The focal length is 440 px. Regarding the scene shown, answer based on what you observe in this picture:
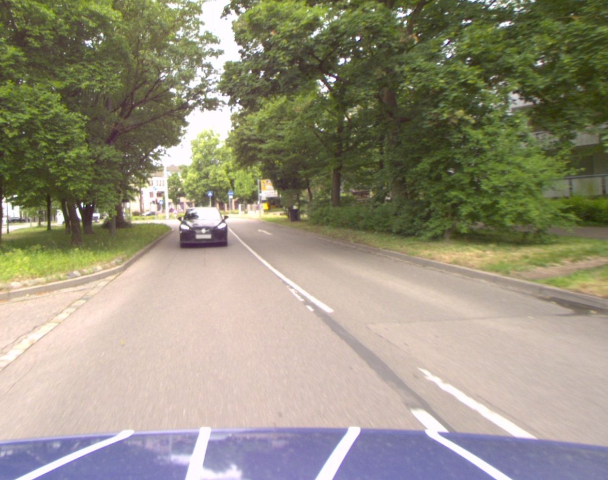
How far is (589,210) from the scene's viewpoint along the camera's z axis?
22341 millimetres

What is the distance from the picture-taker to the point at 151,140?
2100cm

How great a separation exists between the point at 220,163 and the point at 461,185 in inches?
2323

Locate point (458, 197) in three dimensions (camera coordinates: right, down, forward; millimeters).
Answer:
(3619, -1109, 12160)

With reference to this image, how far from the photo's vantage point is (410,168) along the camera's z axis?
1523 cm

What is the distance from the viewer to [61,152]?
9.93 metres

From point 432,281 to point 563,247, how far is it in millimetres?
5106

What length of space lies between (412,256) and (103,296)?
7.97 m

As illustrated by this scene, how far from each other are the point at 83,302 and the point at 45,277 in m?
1.49

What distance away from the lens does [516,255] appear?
37.6 ft

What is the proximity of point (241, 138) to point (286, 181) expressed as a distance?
4997mm

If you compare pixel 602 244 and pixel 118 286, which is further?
pixel 602 244

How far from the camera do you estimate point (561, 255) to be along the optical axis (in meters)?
11.5

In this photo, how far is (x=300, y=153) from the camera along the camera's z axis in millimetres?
29090

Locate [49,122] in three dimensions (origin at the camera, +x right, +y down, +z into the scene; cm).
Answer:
(-622, -286, 950)

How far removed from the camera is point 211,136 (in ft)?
223

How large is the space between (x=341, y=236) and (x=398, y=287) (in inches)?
382

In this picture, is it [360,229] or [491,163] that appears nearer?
[491,163]

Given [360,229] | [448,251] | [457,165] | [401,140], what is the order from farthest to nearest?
1. [360,229]
2. [401,140]
3. [448,251]
4. [457,165]

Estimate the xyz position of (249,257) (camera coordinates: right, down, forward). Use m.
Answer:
(-1.86, 0.55, 13.79)

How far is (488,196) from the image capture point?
11037 millimetres

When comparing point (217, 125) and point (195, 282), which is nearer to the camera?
point (195, 282)

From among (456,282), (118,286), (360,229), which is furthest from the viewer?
(360,229)
